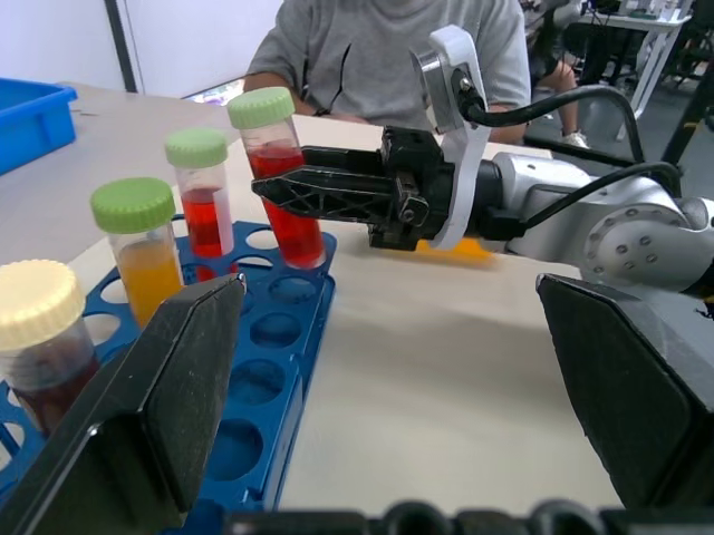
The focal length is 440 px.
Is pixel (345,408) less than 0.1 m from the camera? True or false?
False.

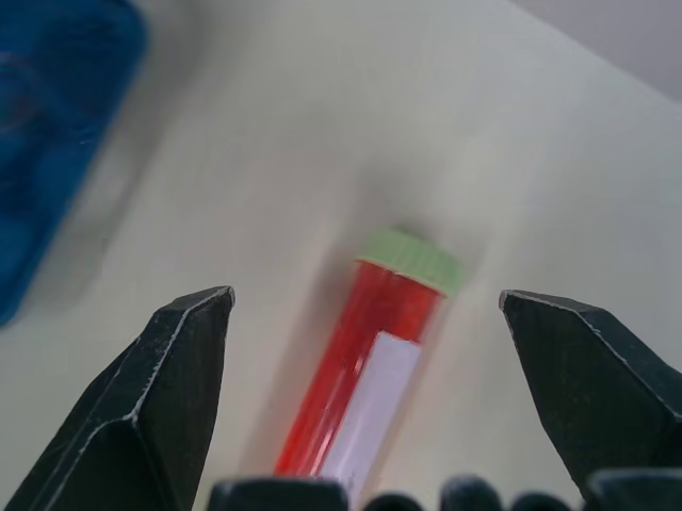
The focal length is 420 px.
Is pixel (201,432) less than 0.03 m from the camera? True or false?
False.

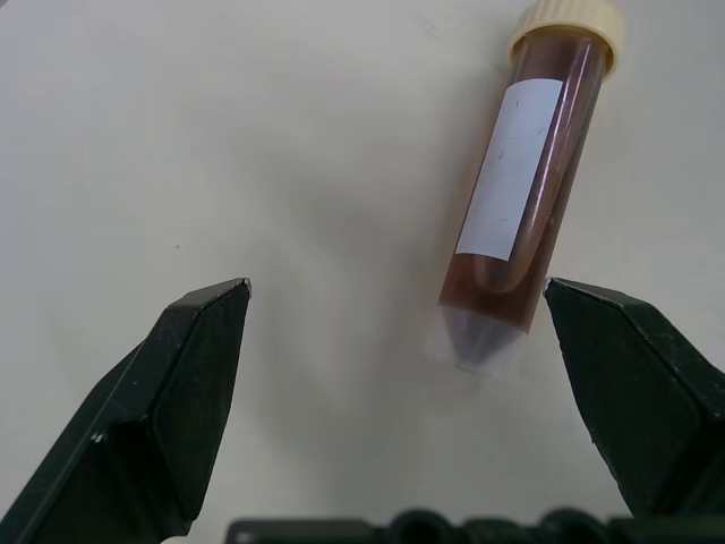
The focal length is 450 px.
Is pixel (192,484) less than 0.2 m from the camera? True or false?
True.

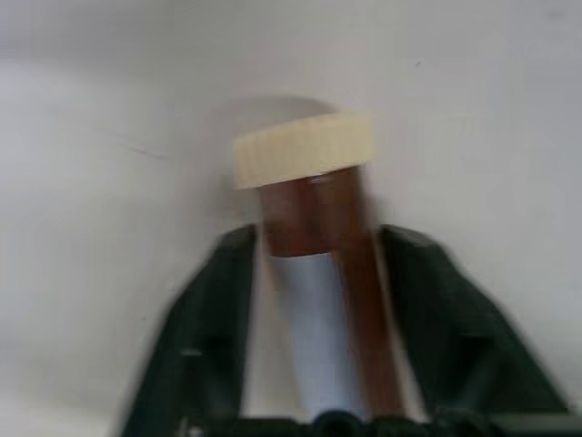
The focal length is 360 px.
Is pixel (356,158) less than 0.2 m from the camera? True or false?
True.

